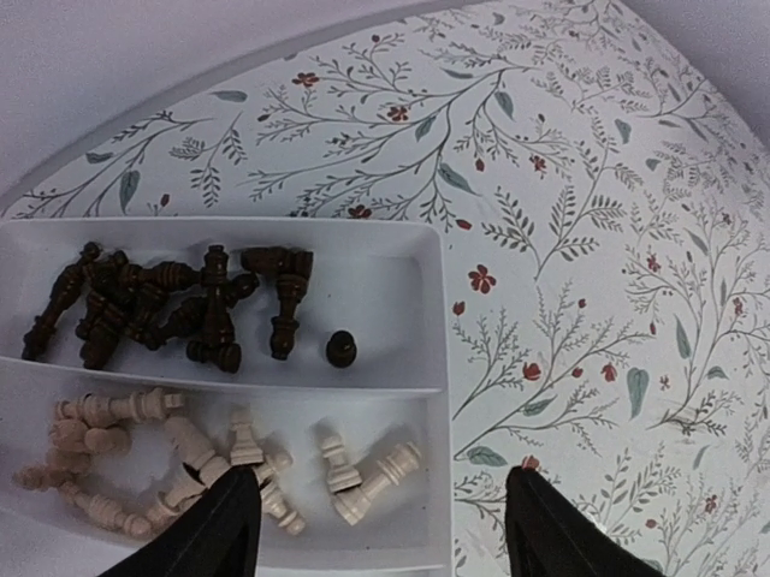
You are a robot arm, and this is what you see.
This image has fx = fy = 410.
**From the wrist camera, does the pawn at pixel (343,475) show up left or right of the gripper?**
left

**aligned with the white two-compartment tray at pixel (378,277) within 2 cm? True or false?**
true

**gripper pushed 3 cm where it points... still short of the pawn at pixel (343,475)? True or false?**
true

**What's the along-axis gap between the gripper tips and the white two-compartment tray (cm)?**
14.4

